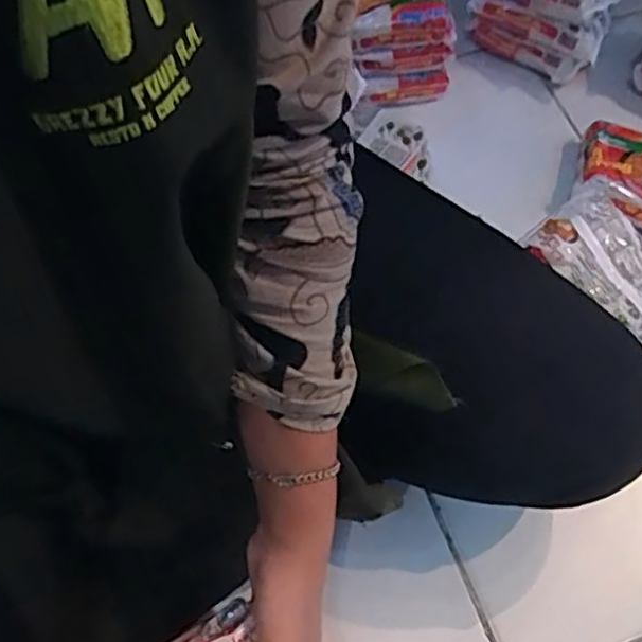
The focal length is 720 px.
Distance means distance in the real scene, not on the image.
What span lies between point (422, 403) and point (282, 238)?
13.4 centimetres

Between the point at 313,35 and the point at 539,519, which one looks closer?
the point at 313,35

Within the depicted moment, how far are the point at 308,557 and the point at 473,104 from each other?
571 millimetres

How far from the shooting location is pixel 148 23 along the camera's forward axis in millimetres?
214

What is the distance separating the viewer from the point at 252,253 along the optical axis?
0.360 metres

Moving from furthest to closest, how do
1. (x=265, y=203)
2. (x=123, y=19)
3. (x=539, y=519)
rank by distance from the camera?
(x=539, y=519) > (x=265, y=203) > (x=123, y=19)

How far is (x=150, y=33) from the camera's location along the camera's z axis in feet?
0.705

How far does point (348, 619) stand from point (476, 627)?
0.319 feet

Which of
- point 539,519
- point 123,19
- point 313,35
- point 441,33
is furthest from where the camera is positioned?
point 441,33

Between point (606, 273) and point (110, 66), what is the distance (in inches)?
17.72

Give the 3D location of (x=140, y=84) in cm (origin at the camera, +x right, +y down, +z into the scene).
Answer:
(-5.2, -6.8, 21.6)

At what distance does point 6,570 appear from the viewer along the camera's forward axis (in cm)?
42.2

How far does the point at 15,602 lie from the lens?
0.424m

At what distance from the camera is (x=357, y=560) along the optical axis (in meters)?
0.543

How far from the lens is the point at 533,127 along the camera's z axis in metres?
0.773

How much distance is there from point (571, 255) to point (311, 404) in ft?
0.937

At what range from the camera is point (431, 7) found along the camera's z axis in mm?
686

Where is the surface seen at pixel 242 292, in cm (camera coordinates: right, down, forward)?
(-3.9, -1.4, 36.6)

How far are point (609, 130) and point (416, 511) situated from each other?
425 mm

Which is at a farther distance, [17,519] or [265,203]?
[17,519]

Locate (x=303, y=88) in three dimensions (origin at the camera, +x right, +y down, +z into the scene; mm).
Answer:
(-7, -99, 314)

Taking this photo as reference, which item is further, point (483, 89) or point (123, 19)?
point (483, 89)

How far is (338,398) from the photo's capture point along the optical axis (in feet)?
1.284
